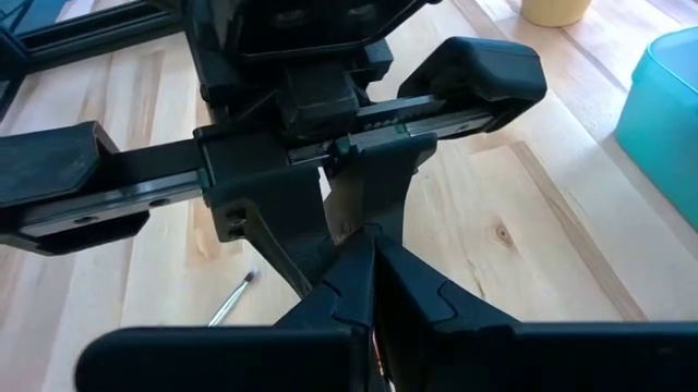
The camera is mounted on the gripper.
Can you tell how far the point at (339, 112) is from the camera, in mm? Approximately 104 mm.
camera to the point at (228, 321) distance pls
In mm, please. Approximately 223 mm.
Tell me the distance from the camera to the point at (652, 293). In mm, please. Approximately 192 mm.
How long would a straight line from the point at (652, 293) to the point at (339, 112) be, in mm? Approximately 207 mm.
